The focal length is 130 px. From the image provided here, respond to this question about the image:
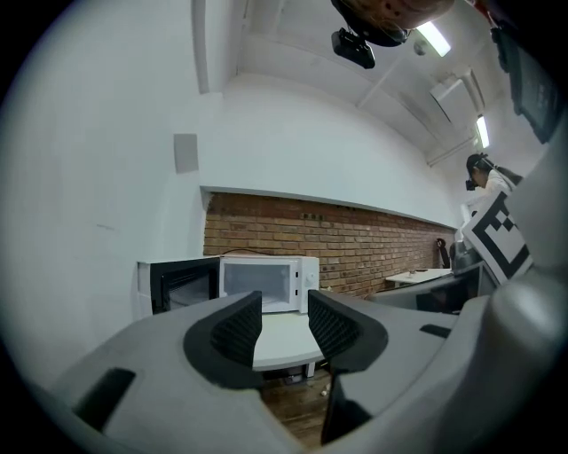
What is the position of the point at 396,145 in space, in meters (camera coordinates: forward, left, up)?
(1.391, -1.585, 1.142)

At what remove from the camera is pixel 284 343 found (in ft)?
1.098

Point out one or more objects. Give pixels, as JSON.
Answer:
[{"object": "microwave", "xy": [266, 284]}]

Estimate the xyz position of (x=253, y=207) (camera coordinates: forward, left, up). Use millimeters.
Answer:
(964, 228, 142)

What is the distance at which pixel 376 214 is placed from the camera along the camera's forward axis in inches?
49.31

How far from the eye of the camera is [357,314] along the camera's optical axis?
6.4 centimetres

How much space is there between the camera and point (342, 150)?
1.043 m

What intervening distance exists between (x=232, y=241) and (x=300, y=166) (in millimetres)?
718

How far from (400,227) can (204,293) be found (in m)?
1.946

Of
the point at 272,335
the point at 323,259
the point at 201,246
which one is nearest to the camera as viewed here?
the point at 272,335

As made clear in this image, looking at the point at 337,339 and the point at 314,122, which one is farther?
the point at 314,122

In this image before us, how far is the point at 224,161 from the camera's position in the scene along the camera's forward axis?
78.8 cm

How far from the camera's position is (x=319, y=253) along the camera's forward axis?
101.5 centimetres

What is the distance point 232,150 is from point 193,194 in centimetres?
39.8

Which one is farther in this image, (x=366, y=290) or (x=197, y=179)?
(x=366, y=290)

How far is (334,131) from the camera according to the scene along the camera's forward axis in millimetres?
1066

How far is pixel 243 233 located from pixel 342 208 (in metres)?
0.868

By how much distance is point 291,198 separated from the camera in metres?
0.966
